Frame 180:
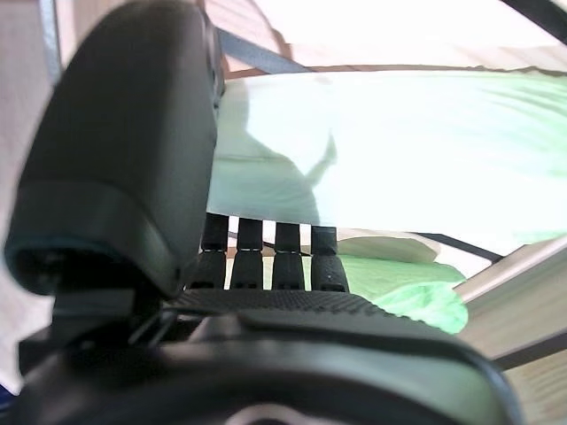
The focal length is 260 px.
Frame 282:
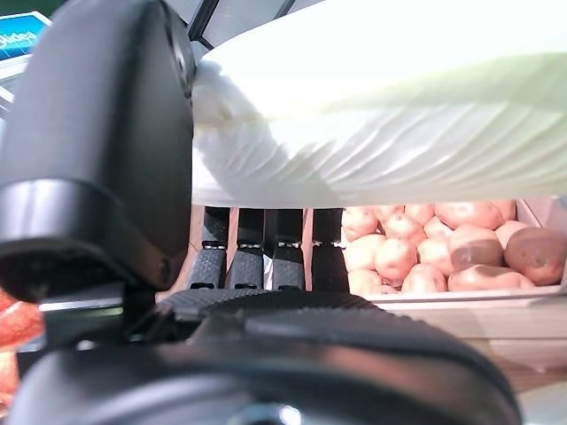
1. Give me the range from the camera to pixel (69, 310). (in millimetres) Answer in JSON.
{"answer_mm": 48}
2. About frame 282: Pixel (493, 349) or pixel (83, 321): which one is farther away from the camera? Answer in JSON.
{"answer": "pixel (493, 349)"}
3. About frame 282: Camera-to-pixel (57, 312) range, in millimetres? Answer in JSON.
{"answer_mm": 48}
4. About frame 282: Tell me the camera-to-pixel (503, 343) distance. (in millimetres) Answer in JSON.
{"answer_mm": 280}
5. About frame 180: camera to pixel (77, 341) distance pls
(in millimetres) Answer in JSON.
{"answer_mm": 47}
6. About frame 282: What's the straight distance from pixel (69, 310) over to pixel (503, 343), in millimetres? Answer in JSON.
{"answer_mm": 390}
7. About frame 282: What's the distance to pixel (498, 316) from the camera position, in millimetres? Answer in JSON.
{"answer_mm": 268}
